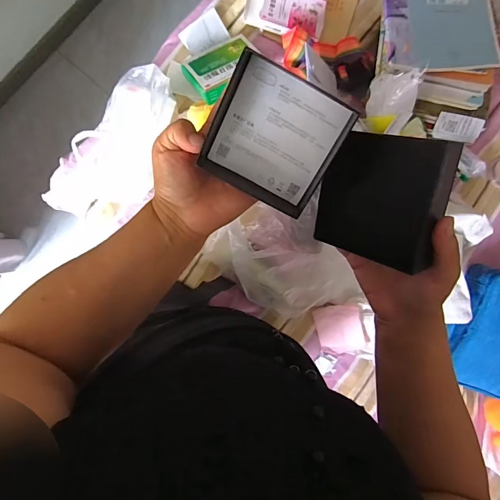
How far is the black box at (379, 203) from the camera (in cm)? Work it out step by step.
Endpoints: (439, 139), (403, 272)
Real size ≈ 11.5 cm
Size in the image = √((439 − 403)² + (272 − 139)²) = 138 px
Focal length ≈ 360 px
Depth = focal length × real size / size in the image = 360 × 11.5 / 138 = 30.0 cm
